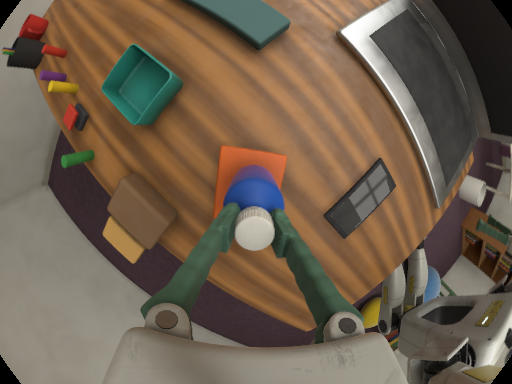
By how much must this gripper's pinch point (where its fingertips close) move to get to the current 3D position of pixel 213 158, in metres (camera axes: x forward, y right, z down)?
(0.095, -0.062, -0.079)

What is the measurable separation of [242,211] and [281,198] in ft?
0.16

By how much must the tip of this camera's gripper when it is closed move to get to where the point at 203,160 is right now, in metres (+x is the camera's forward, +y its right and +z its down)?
(0.095, -0.078, -0.076)

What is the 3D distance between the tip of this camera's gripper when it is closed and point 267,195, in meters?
0.03

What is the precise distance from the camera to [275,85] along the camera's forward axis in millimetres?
237

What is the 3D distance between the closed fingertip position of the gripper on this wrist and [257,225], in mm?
37

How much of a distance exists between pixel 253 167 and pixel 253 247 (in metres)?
0.12

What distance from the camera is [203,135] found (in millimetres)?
258

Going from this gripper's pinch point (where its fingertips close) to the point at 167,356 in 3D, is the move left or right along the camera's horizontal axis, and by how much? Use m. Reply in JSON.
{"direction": "left", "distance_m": 0.023}

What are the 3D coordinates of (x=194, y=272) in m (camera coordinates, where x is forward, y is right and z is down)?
(0.086, -0.032, 0.042)

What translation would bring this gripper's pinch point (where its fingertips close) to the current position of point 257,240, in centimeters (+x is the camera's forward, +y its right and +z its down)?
(-3.2, 0.4, 1.0)

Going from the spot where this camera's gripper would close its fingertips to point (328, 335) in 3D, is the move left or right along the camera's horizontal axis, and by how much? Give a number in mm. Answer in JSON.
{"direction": "right", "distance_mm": 33}

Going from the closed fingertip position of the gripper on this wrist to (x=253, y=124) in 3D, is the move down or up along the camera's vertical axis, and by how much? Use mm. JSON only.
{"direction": "up", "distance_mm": 127}

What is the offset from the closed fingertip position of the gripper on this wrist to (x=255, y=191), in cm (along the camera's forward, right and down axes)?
(-0.1, 0.2, -2.9)

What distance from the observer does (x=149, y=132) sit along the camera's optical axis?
25.3 cm

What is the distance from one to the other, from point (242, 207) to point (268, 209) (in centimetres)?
2.4

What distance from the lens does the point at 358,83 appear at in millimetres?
233

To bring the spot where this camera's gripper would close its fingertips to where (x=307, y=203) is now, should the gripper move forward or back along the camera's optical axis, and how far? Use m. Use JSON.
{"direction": "forward", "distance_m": 0.119}

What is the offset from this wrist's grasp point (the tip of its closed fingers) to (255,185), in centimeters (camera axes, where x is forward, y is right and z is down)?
(0.2, 0.2, -3.4)

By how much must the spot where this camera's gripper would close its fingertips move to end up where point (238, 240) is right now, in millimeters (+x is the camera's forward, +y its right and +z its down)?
(-33, -11, 10)
